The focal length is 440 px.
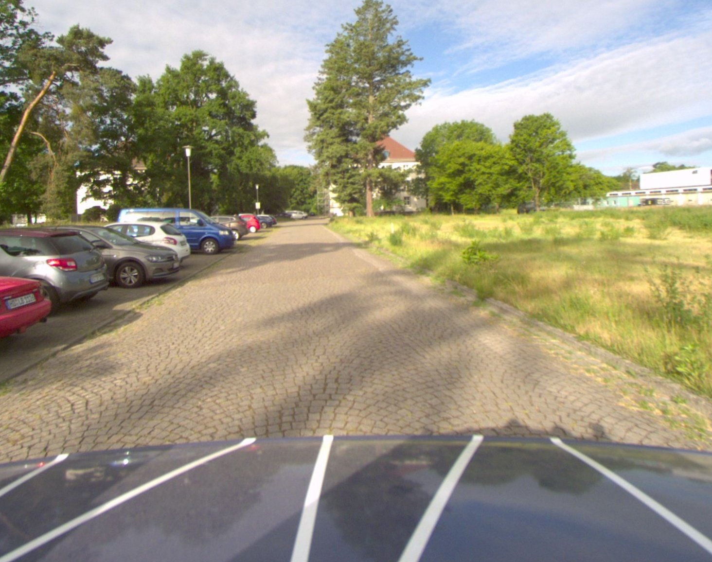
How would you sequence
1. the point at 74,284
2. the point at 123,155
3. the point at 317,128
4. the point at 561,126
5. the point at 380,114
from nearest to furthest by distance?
1. the point at 74,284
2. the point at 123,155
3. the point at 561,126
4. the point at 380,114
5. the point at 317,128

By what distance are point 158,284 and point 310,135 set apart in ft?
178

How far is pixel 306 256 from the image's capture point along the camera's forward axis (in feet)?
52.7

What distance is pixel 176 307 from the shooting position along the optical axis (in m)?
8.38

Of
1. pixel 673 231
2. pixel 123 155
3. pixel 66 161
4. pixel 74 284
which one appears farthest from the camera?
pixel 123 155

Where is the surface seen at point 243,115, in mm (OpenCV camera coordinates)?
(-18452, -26897, 68424)

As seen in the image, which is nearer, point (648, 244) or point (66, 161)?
point (648, 244)

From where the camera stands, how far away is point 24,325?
17.2 feet

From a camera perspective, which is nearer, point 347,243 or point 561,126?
point 347,243

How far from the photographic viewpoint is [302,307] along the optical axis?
7.79 meters

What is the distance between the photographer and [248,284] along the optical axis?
1052 cm

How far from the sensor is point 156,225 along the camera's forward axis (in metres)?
13.3

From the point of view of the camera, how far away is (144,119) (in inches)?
1999

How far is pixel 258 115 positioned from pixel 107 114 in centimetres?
2385

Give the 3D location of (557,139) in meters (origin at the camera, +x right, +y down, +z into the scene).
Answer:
(21.49, -15.15, 47.07)

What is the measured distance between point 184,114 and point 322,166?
68.0ft

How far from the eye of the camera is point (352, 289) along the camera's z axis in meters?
9.67

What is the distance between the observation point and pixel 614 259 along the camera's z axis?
1281 centimetres

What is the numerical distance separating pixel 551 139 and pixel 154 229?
46.2 meters

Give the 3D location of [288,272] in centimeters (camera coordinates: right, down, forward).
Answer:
(-190, -24, 1222)

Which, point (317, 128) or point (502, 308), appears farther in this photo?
point (317, 128)

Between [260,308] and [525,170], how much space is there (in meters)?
45.6

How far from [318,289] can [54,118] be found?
43117mm
